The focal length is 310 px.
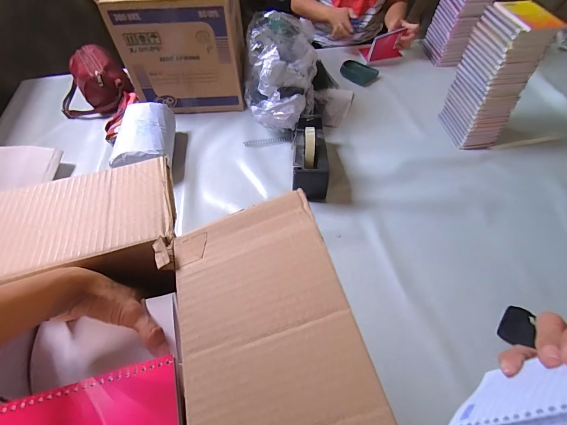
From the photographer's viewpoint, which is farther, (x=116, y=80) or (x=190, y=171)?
(x=116, y=80)

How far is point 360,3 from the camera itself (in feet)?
3.488

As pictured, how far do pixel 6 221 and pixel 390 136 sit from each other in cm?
78.8

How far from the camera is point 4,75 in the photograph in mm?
950

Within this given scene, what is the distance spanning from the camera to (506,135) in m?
0.929

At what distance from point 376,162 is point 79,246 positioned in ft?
2.125

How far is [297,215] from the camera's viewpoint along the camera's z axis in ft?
0.955

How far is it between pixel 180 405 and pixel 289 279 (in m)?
0.125

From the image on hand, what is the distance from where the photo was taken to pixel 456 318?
536mm

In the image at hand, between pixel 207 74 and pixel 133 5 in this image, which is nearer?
pixel 133 5

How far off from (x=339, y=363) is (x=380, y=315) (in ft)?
1.190

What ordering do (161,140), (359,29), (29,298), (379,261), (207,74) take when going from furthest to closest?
(359,29) → (207,74) → (161,140) → (379,261) → (29,298)

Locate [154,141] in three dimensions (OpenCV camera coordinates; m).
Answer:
(-0.290, -0.159, 0.692)

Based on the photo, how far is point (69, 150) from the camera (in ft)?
2.589

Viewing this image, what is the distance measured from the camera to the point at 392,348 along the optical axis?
518 mm

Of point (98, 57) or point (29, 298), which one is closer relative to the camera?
point (29, 298)

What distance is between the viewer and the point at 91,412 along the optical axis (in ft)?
0.753

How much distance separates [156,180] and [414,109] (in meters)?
0.760

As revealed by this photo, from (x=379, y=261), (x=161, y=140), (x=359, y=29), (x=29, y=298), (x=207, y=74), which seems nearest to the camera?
(x=29, y=298)

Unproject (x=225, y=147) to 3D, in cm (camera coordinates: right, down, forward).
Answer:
(-15.1, -17.0, 80.1)

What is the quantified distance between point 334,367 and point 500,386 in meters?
0.112

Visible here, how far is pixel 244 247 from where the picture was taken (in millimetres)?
290

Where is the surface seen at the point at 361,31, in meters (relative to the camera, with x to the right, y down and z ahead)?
(0.284, -0.660, 1.122)
